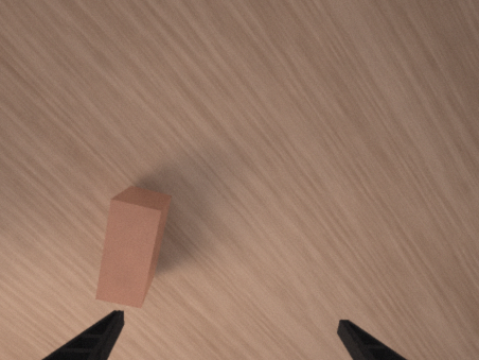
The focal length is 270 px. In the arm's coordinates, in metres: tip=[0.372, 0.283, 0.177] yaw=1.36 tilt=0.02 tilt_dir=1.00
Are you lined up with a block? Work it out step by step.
Block: at (131, 245)
Going straight down, the gripper lands at: (223, 231)
Gap right in the picture ≈ -0.060 m
Gap up in the picture ≈ 0.004 m
Picture right, in the arm's axes = (cos(yaw), sin(yaw)) = (cos(1.36), sin(1.36)) = (0.209, 0.978)
Picture up, in the arm's axes = (-sin(yaw), cos(yaw)) = (-0.978, 0.209)
Move = gap right × picture right + gap up × picture up = -0.060 × (0.209, 0.978) + 0.004 × (-0.978, 0.209) = (-0.016, -0.058) m
New position = tip + move = (0.372, 0.283) + (-0.016, -0.058) = (0.356, 0.225) m
Length of the move = √((-0.016)² + (-0.058)²) = 0.060 m
Lined up (within 0.02 m)? 0.060 ≥ 0.02, so no
